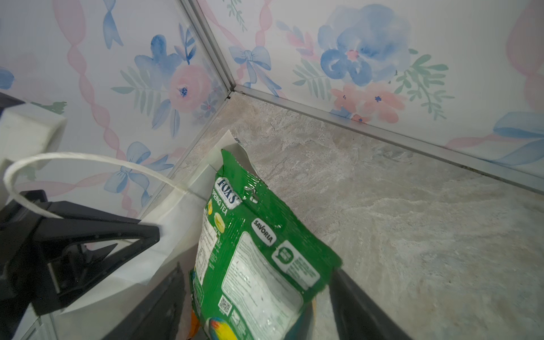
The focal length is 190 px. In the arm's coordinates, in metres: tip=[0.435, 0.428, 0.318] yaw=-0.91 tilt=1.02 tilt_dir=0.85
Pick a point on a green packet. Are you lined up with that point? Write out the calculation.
Green packet: at (265, 266)
Spot straight below the gripper: (271, 281)
Error right in the picture ~ -0.005 m
Error up in the picture ~ 0.009 m
Picture right, in the arm's axes = (cos(yaw), sin(yaw)) = (cos(-0.91), sin(-0.91)) = (0.614, -0.790)
Picture up, in the arm's axes = (-sin(yaw), cos(yaw)) = (0.790, 0.614)
Move = error right * picture right + error up * picture up = -0.005 * (0.614, -0.790) + 0.009 * (0.790, 0.614) = (0.004, 0.009) m
Target = tip + move = (0.435, 0.428) + (0.004, 0.009) = (0.439, 0.437) m
Distance to move = sqrt(0.004**2 + 0.009**2) = 0.010 m
Lined up (within 0.02 m)? 0.010 < 0.02, so yes
